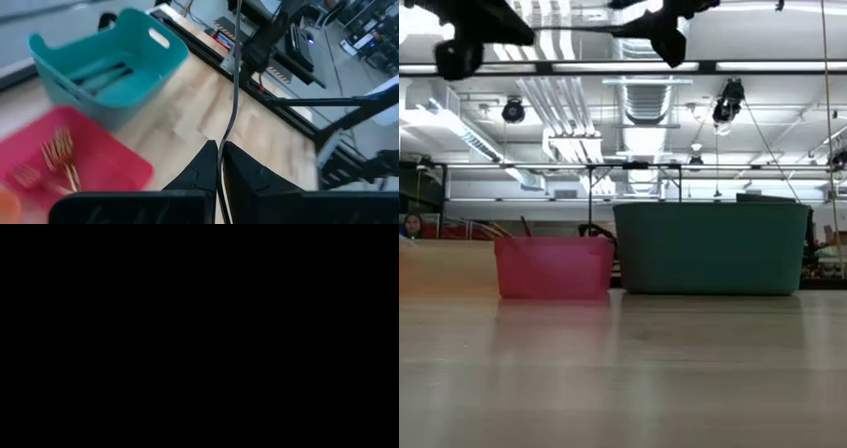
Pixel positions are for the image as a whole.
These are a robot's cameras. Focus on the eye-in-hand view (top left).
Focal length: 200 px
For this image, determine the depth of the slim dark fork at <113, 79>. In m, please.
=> 0.465 metres, roughly.
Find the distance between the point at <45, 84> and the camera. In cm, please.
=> The point at <45, 84> sits about 32.9 centimetres away.
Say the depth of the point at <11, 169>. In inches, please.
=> Maybe 11.3 inches.
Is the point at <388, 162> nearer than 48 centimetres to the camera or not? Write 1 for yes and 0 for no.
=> 0
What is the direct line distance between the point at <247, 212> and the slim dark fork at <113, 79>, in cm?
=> Just about 46.9 centimetres.
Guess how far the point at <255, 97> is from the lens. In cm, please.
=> Maybe 70.9 centimetres.
